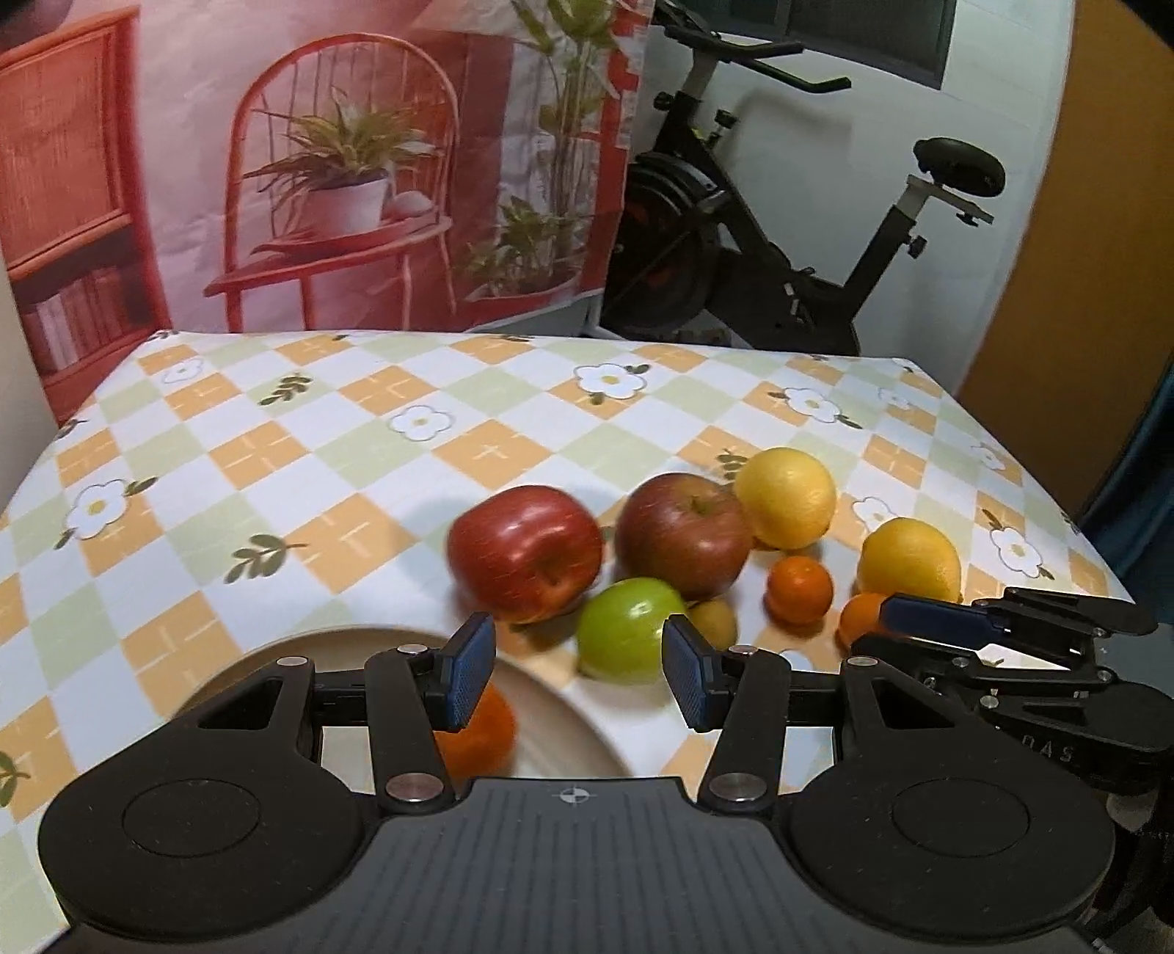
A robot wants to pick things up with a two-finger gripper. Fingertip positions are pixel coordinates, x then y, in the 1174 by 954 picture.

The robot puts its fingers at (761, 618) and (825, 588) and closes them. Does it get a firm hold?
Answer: Yes

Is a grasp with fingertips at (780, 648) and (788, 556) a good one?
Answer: Yes

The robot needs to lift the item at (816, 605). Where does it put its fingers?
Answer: [[754, 622], [836, 593]]

